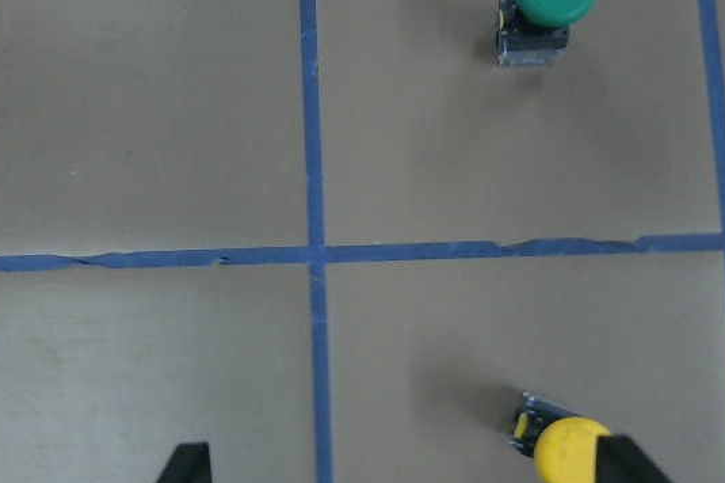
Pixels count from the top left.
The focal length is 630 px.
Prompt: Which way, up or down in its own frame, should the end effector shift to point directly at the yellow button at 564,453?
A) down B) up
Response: A

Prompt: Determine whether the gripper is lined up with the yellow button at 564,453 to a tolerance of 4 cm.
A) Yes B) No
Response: B

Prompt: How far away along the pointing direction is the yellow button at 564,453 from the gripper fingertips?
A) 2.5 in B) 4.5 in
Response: B

